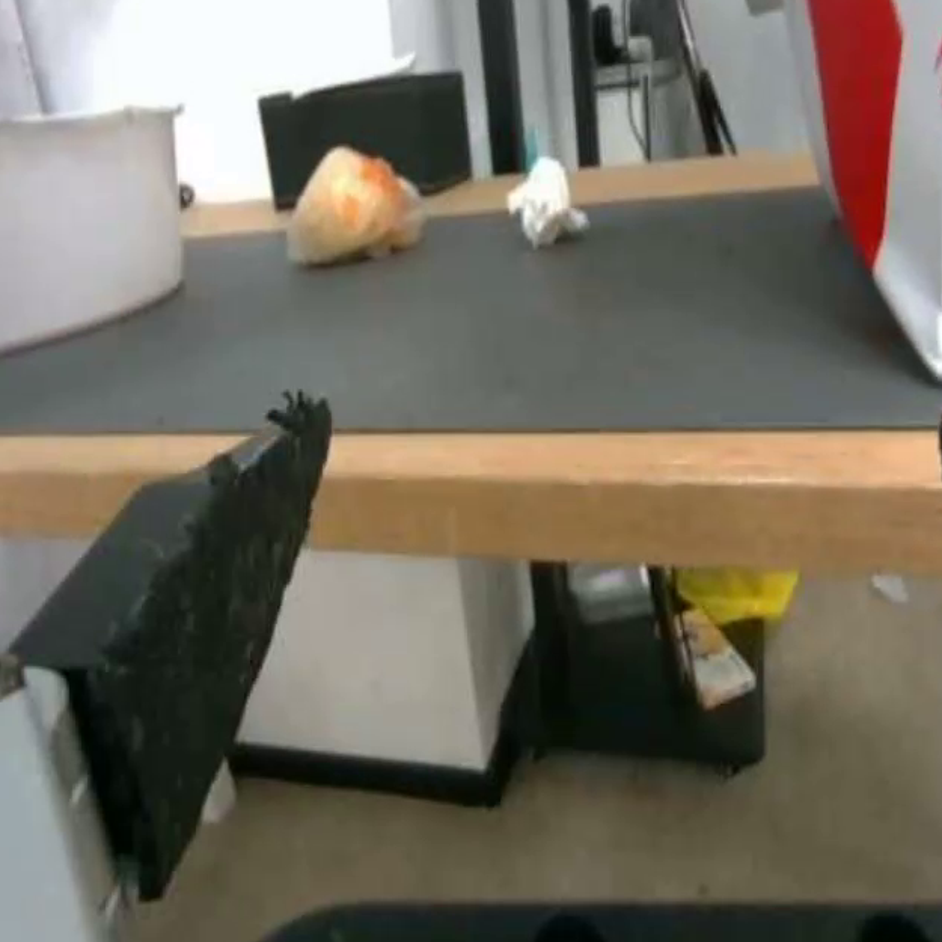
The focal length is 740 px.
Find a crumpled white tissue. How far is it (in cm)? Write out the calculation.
Position in the image: (546, 205)
Endpoints: (511, 215), (571, 190)
Span in the image = sqrt((571 - 511)**2 + (215 - 190)**2) = 65 px
True span ~ 4.2 cm
Depth = focal length * true span / span in the image = 740 * 4.2 / 65 = 47.8 cm
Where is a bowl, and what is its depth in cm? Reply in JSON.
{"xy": [3, 253], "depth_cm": 40.5}
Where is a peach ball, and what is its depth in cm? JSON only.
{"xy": [356, 222], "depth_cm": 51.1}
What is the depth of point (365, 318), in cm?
40.2
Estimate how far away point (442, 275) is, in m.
0.466
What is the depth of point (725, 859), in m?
1.068
